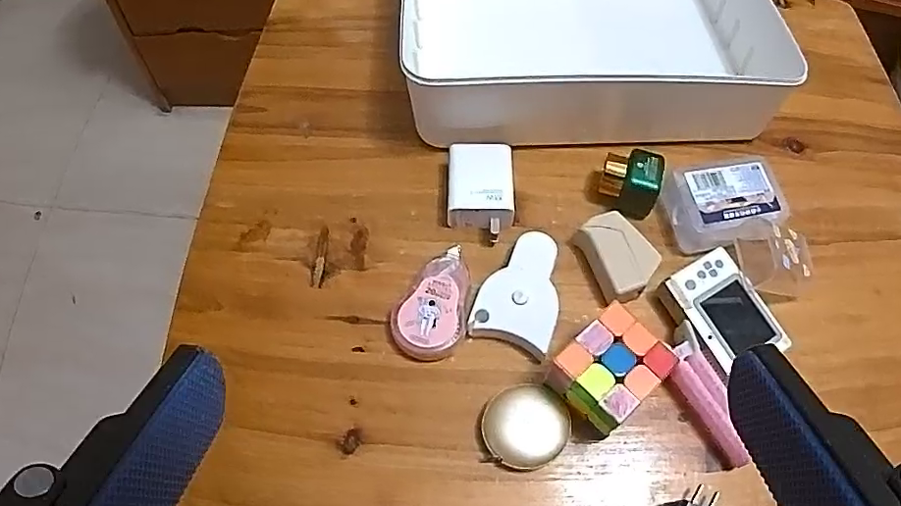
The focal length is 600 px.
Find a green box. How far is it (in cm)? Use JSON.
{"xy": [634, 181], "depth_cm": 40.5}
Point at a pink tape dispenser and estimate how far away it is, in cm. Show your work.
Location: (433, 317)
Opposite edges: (411, 285), (464, 323)
Span in pixels = √((464 - 411)² + (323 - 285)²) = 65 px
Physical span ≈ 4.1 cm
Distance = focal length × physical span / span in pixels = 600 × 4.1 / 65 = 37.8 cm
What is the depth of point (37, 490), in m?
0.060
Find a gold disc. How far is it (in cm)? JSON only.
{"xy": [526, 427], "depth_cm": 32.8}
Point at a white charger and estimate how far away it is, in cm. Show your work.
Location: (480, 189)
Opposite edges: (480, 144), (480, 228)
Span in pixels = 228 - 144 = 84 px
Physical span ≈ 6.0 cm
Distance = focal length × physical span / span in pixels = 600 × 6.0 / 84 = 42.9 cm
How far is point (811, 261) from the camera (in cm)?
38.3
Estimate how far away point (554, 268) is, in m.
0.390
